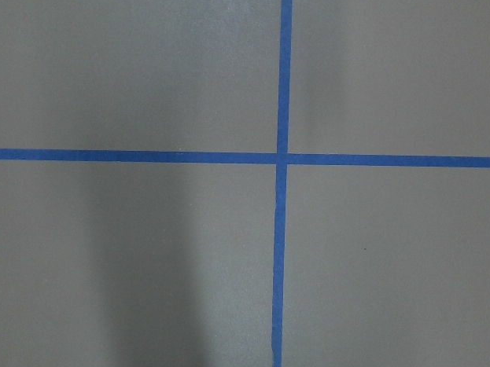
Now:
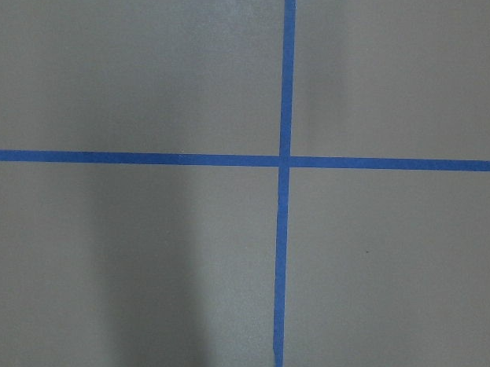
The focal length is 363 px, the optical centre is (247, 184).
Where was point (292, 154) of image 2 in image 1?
[289, 151]
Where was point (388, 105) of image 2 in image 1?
[387, 101]
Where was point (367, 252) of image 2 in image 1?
[366, 250]
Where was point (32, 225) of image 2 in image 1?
[30, 224]
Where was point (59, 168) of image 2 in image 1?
[56, 167]
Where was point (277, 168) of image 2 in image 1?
[274, 165]
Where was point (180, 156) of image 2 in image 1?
[177, 154]
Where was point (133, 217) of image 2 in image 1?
[130, 215]
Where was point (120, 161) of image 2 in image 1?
[117, 159]
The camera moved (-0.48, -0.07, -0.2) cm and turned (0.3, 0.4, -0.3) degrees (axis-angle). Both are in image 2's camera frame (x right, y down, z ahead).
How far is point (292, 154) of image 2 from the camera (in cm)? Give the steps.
Same point in image 1: (289, 151)
Lens distortion: small
Corrected for the turn = (289, 151) rotated by (-0.3, -0.4, 0.3) degrees = (287, 153)
Parallax in x = 287 - 292 = -5 px, too small to triangulate
Depth by eye: about 33.8 cm
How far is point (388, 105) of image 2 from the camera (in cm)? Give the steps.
Same point in image 1: (387, 101)
Lens distortion: small
Corrected for the turn = (387, 101) rotated by (-0.3, -0.4, 0.3) degrees = (384, 104)
Parallax in x = 384 - 388 = -4 px, too small to triangulate
Depth by eye: about 33.6 cm
